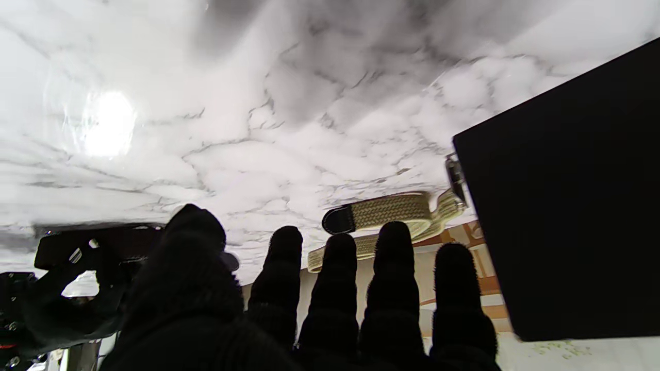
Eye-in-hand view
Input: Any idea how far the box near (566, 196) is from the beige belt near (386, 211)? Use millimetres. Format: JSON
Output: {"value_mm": 171}
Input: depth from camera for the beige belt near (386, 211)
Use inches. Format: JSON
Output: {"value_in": 12.5}
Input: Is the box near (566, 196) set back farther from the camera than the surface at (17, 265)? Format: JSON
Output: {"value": false}
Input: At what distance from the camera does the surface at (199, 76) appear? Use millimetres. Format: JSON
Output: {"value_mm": 140}
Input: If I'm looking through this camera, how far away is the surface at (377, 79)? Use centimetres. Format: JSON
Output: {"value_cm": 15.4}
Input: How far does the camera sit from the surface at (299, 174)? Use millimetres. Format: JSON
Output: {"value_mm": 250}
